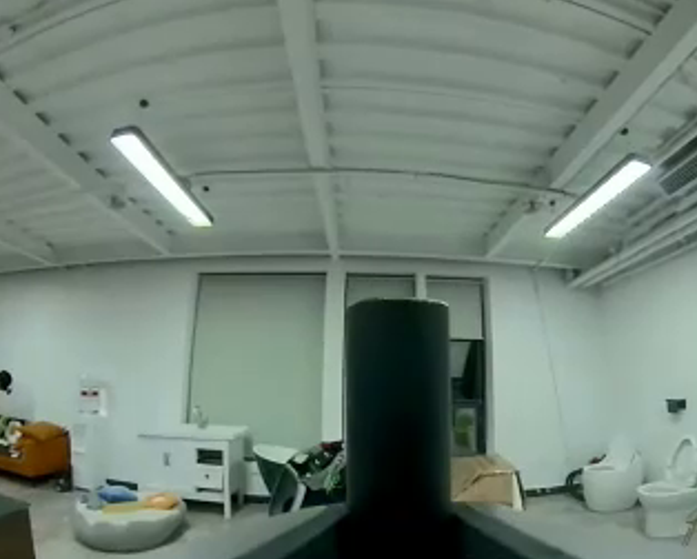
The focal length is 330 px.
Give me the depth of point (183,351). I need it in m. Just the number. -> 3.573
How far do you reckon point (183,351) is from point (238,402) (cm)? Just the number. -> 85.5
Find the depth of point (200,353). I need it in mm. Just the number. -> 3669
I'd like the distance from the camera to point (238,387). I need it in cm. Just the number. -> 353.1
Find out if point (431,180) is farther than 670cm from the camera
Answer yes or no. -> No.
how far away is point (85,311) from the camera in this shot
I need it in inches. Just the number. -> 145.4
